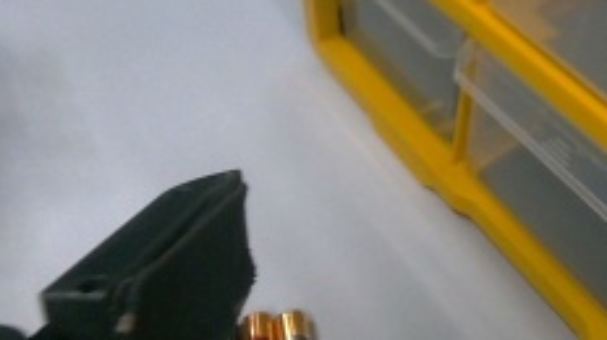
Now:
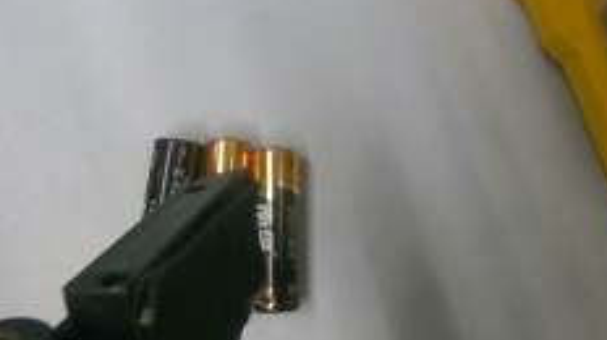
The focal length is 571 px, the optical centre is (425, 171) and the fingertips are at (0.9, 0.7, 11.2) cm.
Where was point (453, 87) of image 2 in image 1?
[403, 250]
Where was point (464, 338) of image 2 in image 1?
out of view
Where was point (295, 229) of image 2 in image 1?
out of view
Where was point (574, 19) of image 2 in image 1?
[464, 184]
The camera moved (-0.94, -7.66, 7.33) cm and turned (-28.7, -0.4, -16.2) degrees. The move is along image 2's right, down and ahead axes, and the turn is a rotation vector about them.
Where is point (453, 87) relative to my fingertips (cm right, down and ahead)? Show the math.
Match in image 1: (403, 250)
Lens distortion: small
Corrected for the turn = (403, 250) rotated by (28.7, 0.4, 16.2) degrees = (426, -52)
Parallax in y = -52 - 87 = -139 px
Pixels from centre = -52 - 171 = -223 px
Depth = (focal length · move down - pixels from centre · move ahead) / parallax = (571 · (-7.66) - (-223) · 7.33) / (-139) = (-4373.86 - (-1634.59)) / (-139) = -2739.27 / (-139) = 19.7 cm
Right of the camera = (x - centre x) · depth / focal length = (453 - 425) · 19.7 / 571 = 1.0 cm
Down from the camera = (y - centre y) · depth / focal length = (87 - 171) · 19.7 / 571 = -2.9 cm
Offset = (right, down, depth) - fingertips = (1.0, -2.9, 19.7) - (0.9, 0.7, 11.2) = (0.1, -3.6, 8.5) cm
If I closed now, would that point be between the fingertips? no
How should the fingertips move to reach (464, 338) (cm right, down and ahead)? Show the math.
Match in image 1: out of view, so can't triangulate
Depth ≈ 18.7 cm
Right of the camera = (x - centre x) · depth / focal length = (464 - 425) · 18.7 / 571 = 1.3 cm
Down from the camera = (y - centre y) · depth / focal length = (338 - 171) · 18.7 / 571 = 5.5 cm
Offset = (right, down, depth) - fingertips = (1.3, 5.5, 18.7) - (0.9, 0.7, 11.2) = (0.4, 4.8, 7.5) cm
If I closed now, would that point be between the fingertips? no
